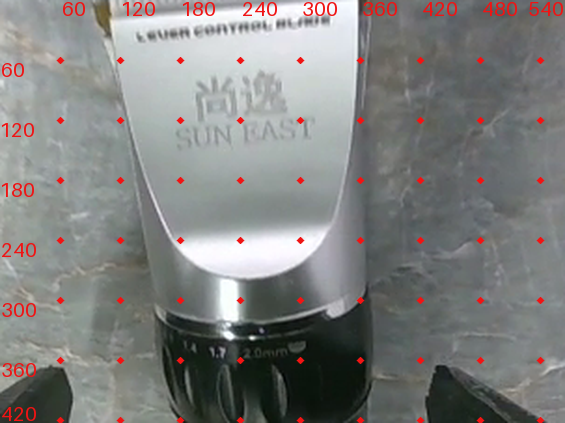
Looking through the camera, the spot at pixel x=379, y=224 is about 15.5 cm away.
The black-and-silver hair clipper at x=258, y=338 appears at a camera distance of 11.8 cm.
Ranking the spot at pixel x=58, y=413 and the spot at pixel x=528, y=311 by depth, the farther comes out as the spot at pixel x=528, y=311.
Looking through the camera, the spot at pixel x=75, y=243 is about 15.4 cm away.
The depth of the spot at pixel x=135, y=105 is 11.5 cm.
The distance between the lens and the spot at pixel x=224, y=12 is 11.4 cm.
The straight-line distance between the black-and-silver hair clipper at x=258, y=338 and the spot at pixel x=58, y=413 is 4.8 cm.
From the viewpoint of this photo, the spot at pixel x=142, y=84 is 11.5 cm away.
